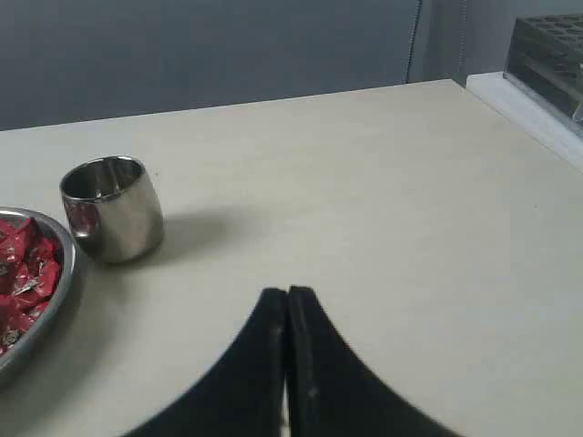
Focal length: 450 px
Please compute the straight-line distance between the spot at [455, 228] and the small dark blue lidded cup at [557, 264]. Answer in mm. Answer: not found
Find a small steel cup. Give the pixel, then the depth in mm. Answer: [111, 208], 356 millimetres
